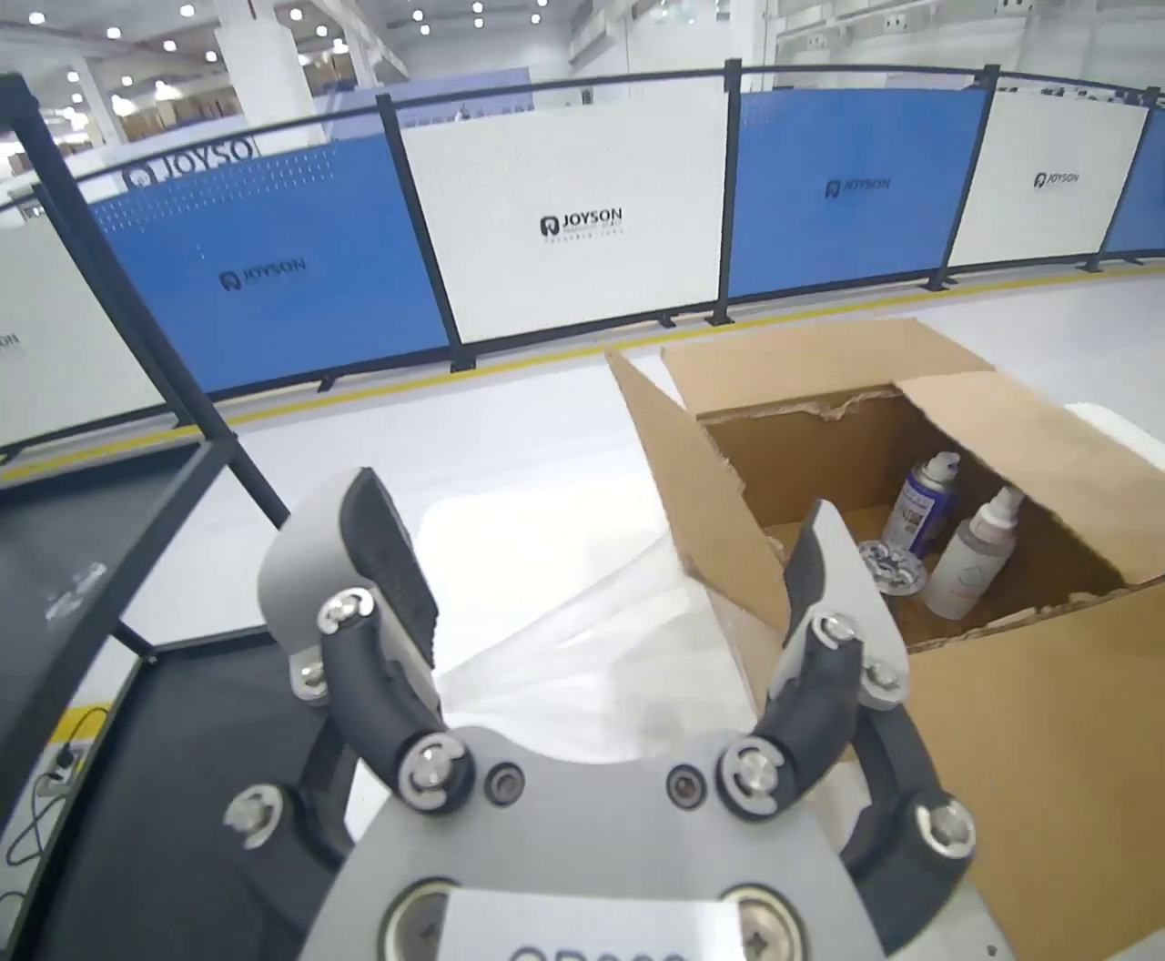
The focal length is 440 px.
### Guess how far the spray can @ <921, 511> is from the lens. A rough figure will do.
38 cm

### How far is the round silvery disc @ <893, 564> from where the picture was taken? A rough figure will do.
35 cm

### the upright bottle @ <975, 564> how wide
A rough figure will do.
4 cm

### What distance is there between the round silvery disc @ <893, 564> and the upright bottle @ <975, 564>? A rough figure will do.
6 cm

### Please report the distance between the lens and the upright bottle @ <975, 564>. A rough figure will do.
32 cm

